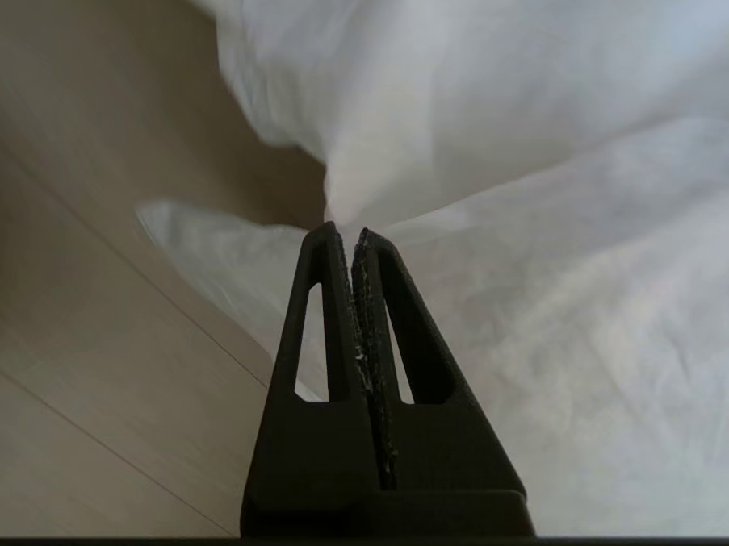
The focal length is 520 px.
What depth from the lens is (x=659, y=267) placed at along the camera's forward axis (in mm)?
177

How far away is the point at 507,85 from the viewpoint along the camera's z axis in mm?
167

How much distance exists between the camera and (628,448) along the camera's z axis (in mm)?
239

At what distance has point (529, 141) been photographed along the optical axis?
6.83 inches

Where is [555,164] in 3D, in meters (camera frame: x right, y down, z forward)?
(0.061, -0.035, 0.175)

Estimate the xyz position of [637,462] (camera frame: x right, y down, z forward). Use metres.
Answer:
(0.120, 0.084, 0.245)

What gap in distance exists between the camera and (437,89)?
172 millimetres

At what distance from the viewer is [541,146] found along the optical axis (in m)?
0.173

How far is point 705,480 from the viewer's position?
0.249m

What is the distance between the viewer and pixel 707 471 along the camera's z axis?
0.802 ft

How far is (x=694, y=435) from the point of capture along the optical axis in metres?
0.231
